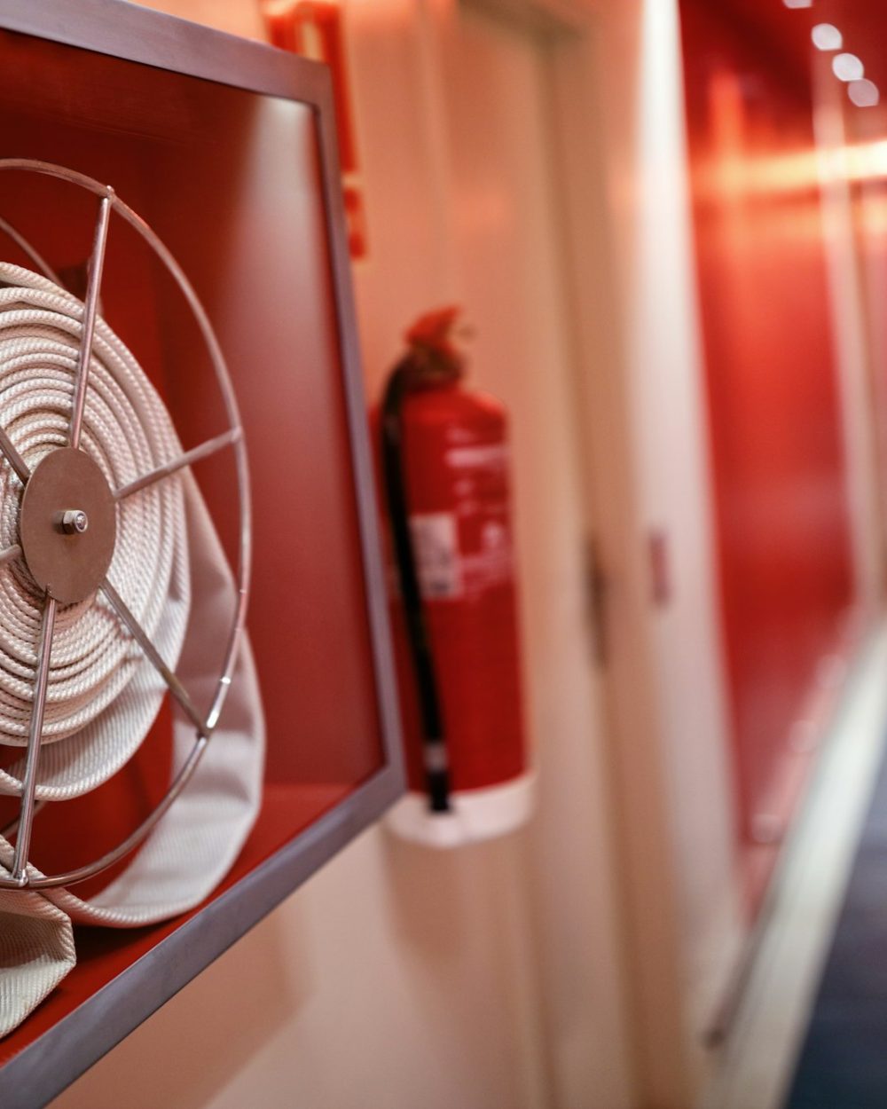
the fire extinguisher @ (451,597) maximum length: 0.53 m.
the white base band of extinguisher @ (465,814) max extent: 0.15 m.
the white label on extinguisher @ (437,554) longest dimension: 0.09 m.
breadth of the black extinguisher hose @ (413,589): 0.02 m.
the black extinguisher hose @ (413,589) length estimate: 0.45 m.
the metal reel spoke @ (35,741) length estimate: 0.19 m.
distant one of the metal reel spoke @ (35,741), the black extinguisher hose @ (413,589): The black extinguisher hose.
